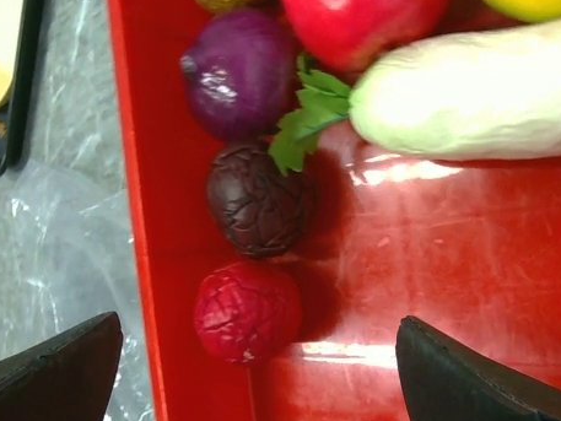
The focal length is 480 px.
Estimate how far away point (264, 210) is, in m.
0.262
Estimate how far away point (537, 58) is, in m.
0.182
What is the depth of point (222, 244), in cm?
33.6
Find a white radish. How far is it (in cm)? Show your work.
Location: (508, 84)
Edge pixels: (496, 30), (516, 159)
Apparent span = sqrt((516 - 496)^2 + (159 - 30)^2) = 131 px
Physical span: about 5.3 cm
Depth = focal length * physical span / apparent span = 480 * 5.3 / 131 = 19.4 cm
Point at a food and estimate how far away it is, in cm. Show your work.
Location: (251, 311)
Edge pixels: (194, 312), (301, 312)
Apparent span = 301 - 194 = 107 px
Physical span: about 6.2 cm
Depth = focal length * physical span / apparent span = 480 * 6.2 / 107 = 27.8 cm
